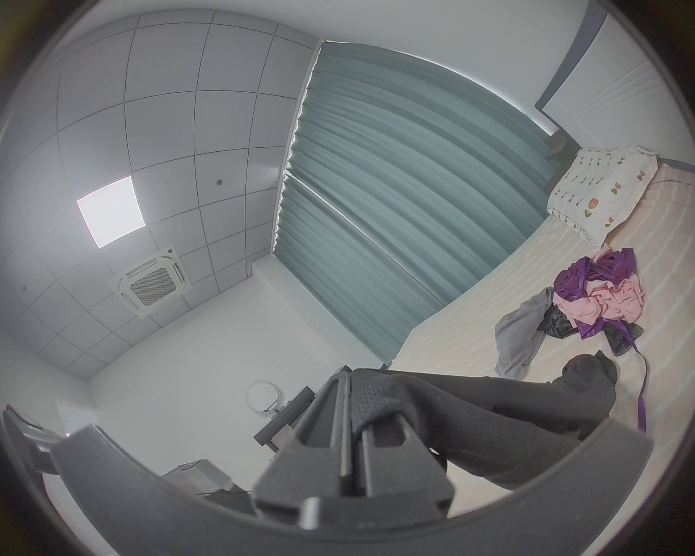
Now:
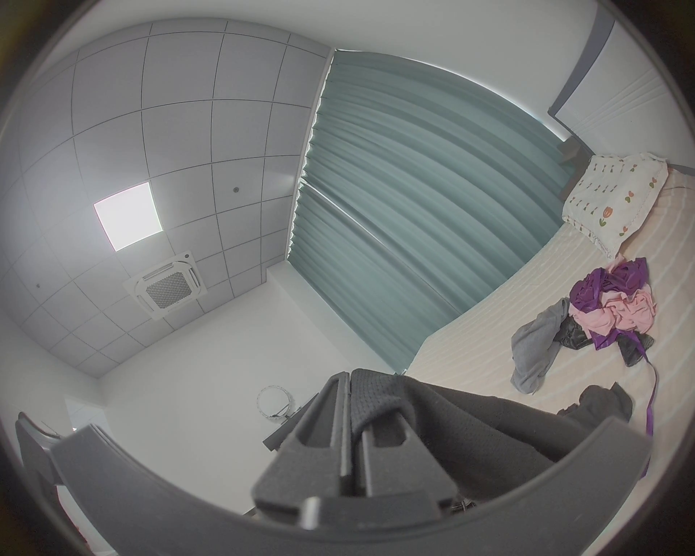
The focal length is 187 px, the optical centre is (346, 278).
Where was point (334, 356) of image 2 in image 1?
[321, 349]
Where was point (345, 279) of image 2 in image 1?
[331, 272]
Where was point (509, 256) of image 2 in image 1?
[495, 248]
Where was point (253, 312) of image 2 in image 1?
[239, 307]
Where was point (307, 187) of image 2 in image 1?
[292, 179]
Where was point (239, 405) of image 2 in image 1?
[228, 401]
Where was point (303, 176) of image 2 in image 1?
[288, 168]
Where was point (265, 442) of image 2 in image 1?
[256, 437]
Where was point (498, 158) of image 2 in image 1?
[484, 151]
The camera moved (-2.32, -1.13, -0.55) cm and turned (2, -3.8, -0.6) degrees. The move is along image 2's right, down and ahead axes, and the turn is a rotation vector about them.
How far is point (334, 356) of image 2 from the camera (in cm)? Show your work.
Same point in image 1: (321, 349)
Lens distortion: small
With the camera's turn undone = (321, 349) rotated by (-2, 3.8, 0.6) degrees = (332, 356)
Shift in x = 332 − 334 = -2 px, too small to triangulate
Depth by eye ≈ 291.2 cm
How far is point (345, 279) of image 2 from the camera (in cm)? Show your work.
Same point in image 1: (331, 272)
Lens distortion: small
With the camera's turn undone = (331, 272) rotated by (-2, 3.8, 0.6) degrees = (343, 278)
Shift in x = 343 − 345 = -2 px, too small to triangulate
Depth by eye ≈ 268.4 cm
